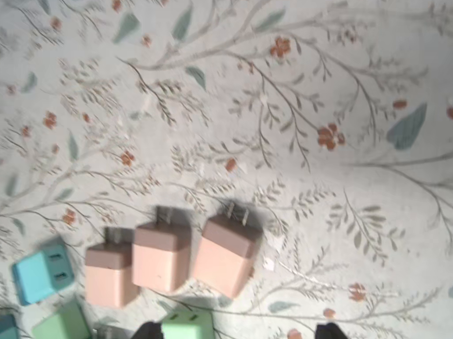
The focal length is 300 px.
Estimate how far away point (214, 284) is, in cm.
22.7
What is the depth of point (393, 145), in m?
0.21
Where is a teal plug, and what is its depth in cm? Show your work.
Pixel: (43, 274)
Opposite edges: (32, 254), (52, 294)
Size in the image = sqrt((52 - 32)^2 + (294 - 254)^2) = 45 px
Real size ≈ 4.0 cm
Depth = focal length * real size / size in the image = 300 * 4.0 / 45 = 26.7 cm
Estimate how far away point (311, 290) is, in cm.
22.6
